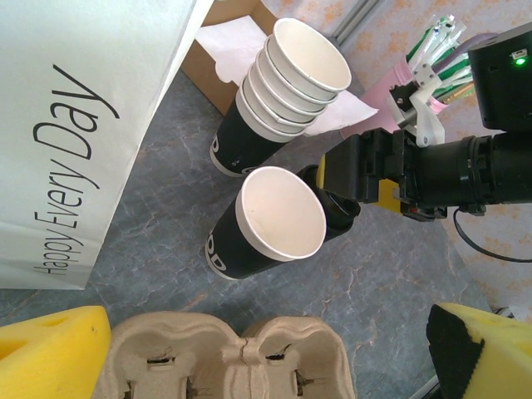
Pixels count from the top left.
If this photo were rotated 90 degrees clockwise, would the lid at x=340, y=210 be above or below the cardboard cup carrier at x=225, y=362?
below

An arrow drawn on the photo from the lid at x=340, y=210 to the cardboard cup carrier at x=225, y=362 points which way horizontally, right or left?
left

